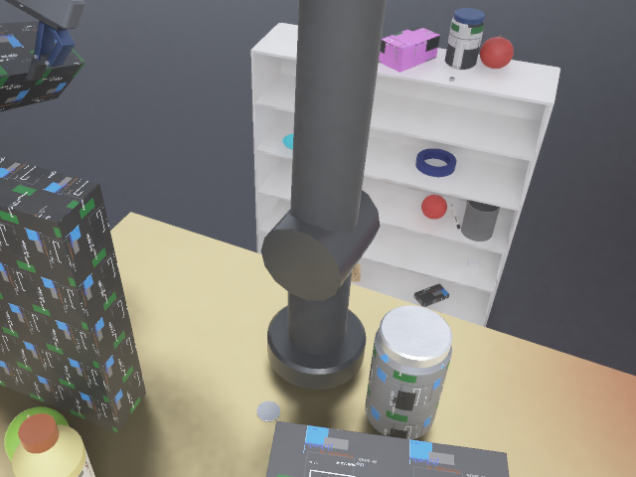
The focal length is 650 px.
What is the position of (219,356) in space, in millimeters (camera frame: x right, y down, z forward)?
(-115, 137, 747)

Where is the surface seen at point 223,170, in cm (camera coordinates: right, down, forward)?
(-39.6, -28.4, 268.1)

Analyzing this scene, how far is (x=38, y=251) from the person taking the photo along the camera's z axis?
513 millimetres

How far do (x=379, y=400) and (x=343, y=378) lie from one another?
0.245 feet

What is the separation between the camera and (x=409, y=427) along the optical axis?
65.4 cm

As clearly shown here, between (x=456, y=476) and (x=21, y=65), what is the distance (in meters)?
0.61

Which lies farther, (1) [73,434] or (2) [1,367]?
(2) [1,367]

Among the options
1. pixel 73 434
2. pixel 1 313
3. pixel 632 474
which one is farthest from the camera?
pixel 632 474

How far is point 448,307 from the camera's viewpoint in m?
2.12

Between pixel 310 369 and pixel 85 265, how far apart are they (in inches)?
10.85

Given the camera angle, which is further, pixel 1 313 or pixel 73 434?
pixel 1 313

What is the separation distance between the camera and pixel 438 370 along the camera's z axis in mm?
604

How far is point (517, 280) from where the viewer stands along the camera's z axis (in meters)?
2.24

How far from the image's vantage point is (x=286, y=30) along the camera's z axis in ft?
6.03

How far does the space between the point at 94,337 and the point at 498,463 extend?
352mm

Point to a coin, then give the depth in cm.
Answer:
(268,411), 69.0 cm

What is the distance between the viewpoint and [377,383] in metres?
0.64

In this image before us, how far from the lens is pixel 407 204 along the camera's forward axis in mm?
2015

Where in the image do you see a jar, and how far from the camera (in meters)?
[407, 372], 0.600 meters
